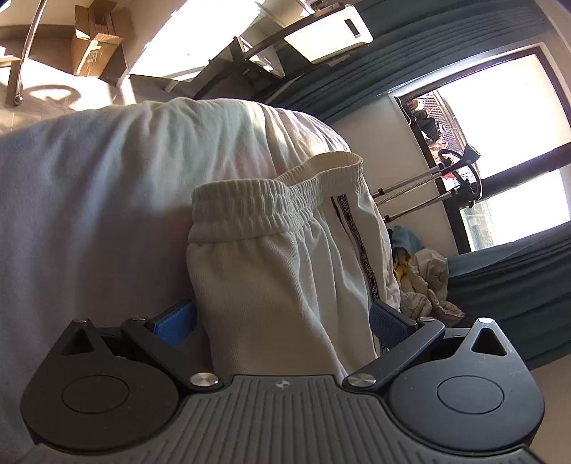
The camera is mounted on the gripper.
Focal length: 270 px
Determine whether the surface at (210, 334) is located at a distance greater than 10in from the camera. No
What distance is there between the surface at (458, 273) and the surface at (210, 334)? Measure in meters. Roughly 1.782m in a straight line.
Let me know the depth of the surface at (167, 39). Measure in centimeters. Maybe 71.0cm.
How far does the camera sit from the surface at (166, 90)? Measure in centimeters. About 106.2cm.
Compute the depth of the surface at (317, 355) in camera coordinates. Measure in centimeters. About 16.3cm.
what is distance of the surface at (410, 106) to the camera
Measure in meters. It's 1.620m away.
